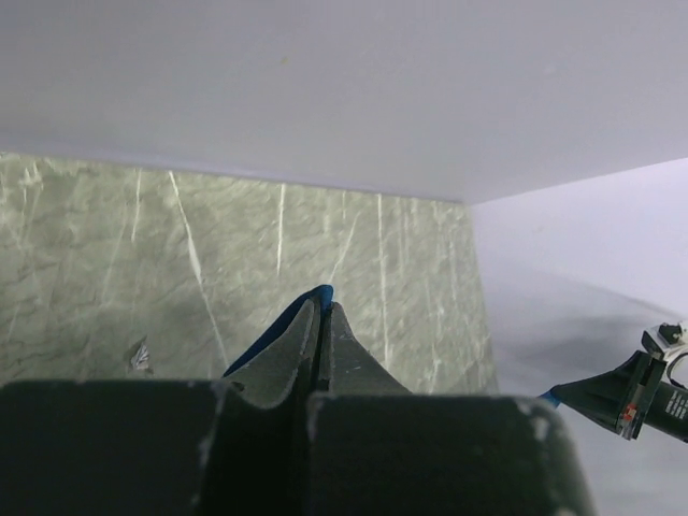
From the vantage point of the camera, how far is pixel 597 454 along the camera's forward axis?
0.649 metres

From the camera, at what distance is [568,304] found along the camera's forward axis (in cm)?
66.0

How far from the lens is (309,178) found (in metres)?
0.306

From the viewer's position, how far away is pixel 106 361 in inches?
7.10

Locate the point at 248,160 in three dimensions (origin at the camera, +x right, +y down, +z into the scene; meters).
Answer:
(-0.053, -0.057, 0.238)

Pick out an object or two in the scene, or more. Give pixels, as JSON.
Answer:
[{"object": "navy t-shirt", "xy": [282, 328]}]

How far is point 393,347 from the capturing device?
0.405 metres

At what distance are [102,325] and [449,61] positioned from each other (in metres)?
0.184

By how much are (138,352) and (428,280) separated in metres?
0.369

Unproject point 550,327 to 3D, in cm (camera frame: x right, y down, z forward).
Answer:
(33.6, 10.7, 67.4)

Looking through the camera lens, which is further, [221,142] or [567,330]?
[567,330]

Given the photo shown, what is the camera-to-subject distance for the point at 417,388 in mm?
436

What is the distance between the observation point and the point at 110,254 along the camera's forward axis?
18.8 centimetres

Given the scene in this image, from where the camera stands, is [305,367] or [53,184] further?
[53,184]

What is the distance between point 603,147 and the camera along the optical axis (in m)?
0.407

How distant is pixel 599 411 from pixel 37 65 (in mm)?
612

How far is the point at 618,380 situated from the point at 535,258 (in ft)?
0.735

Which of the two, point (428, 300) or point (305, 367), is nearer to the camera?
point (305, 367)
